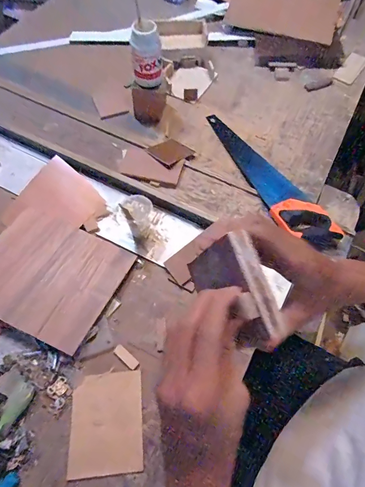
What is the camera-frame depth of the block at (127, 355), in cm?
62.2
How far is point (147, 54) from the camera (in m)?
0.785
